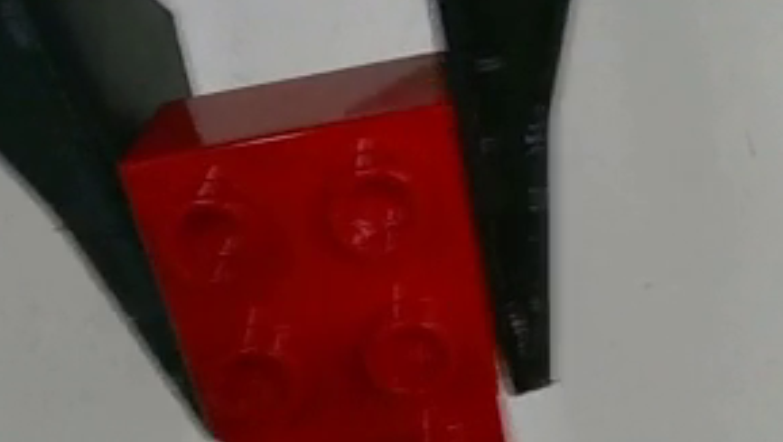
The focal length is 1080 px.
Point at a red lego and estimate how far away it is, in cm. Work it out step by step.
Location: (299, 207)
Edges: (197, 383), (493, 328)
Size in pixels = sqrt((493 - 197)^2 + (383 - 328)^2) = 301 px
True size ≈ 3.2 cm
Distance from the camera = focal length * true size / size in pixels = 1080 * 3.2 / 301 = 11.5 cm
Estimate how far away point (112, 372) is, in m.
0.379
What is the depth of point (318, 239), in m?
0.107
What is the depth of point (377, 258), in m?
0.106
